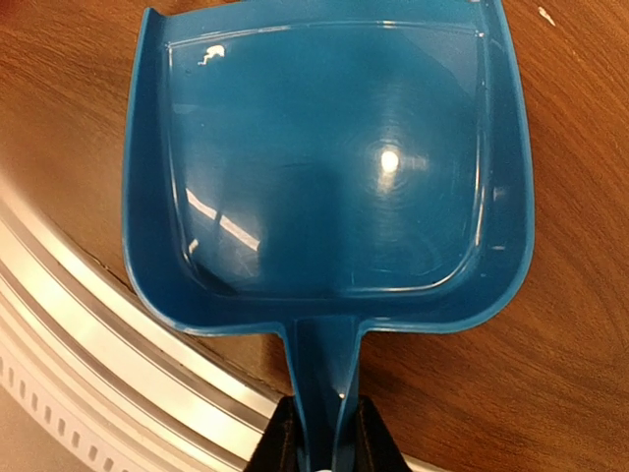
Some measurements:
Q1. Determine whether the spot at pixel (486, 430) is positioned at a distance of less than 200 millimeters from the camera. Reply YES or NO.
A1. YES.

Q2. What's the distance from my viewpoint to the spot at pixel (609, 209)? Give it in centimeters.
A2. Approx. 9.9 centimeters.

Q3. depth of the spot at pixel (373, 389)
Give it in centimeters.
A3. Approx. 11.4 centimeters.

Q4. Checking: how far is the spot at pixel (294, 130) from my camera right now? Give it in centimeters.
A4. Approx. 9.9 centimeters.

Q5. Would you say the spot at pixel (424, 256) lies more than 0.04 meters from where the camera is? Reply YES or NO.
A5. YES.

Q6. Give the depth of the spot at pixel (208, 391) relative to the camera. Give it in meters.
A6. Approx. 0.118 meters.

